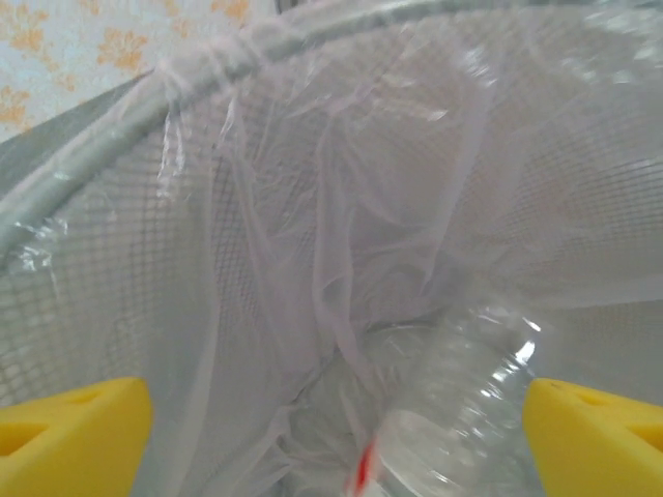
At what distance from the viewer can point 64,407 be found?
0.245 feet

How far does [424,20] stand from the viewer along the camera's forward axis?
9.6 cm

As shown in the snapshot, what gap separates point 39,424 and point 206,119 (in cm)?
7.0

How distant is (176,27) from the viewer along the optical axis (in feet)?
1.543

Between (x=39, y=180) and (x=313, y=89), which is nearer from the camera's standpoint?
(x=39, y=180)

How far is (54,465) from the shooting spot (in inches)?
2.52

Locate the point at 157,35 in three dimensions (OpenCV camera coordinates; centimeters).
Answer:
(-20.7, -24.4, 46.6)

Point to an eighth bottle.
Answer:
(456, 415)

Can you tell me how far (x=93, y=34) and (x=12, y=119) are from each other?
0.448 ft

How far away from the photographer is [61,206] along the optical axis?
3.25 inches

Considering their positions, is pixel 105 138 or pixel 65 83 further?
pixel 65 83

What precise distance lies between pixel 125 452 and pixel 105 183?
0.058m

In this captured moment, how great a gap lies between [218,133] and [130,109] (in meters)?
0.020

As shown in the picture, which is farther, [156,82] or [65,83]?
[65,83]

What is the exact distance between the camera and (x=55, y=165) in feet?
0.266

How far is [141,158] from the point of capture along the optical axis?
91 millimetres

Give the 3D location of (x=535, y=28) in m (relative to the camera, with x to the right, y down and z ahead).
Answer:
(0.049, -0.053, 0.098)

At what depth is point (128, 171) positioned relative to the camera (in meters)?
0.090
